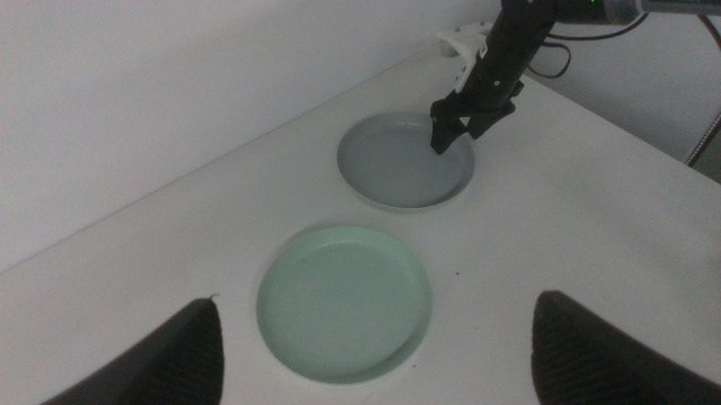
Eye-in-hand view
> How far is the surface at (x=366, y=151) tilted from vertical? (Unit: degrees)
88
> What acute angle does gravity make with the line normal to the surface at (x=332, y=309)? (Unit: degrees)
3
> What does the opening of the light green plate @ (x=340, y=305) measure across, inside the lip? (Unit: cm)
18
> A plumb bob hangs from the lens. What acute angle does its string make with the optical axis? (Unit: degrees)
42
